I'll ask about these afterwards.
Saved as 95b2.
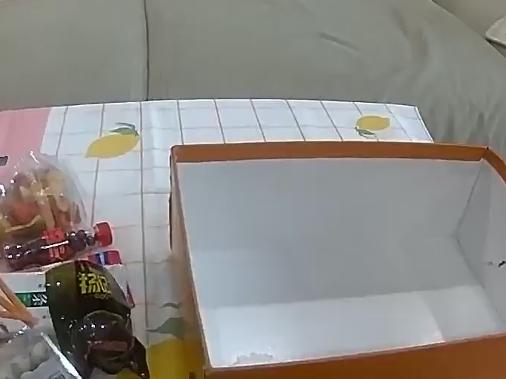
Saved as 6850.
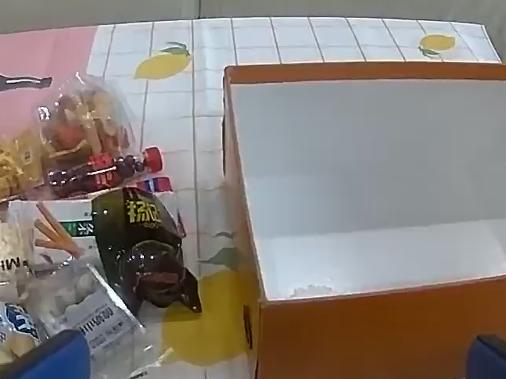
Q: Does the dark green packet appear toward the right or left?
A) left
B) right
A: A
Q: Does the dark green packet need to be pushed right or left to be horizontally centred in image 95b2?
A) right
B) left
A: A
